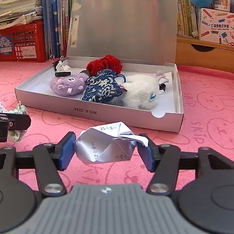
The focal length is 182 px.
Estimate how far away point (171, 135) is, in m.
0.248
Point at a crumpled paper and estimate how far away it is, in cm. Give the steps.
Pixel: (106, 144)
Endpoints: (108, 123), (113, 162)
Size in pixels = √((113 − 108)² + (162 − 123)²) = 39 px
True size ≈ 2.9 cm
Depth = focal length × true size ÷ size in pixels = 182 × 2.9 ÷ 39 = 13.5 cm
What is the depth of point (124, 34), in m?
0.484
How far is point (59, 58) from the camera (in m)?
0.586
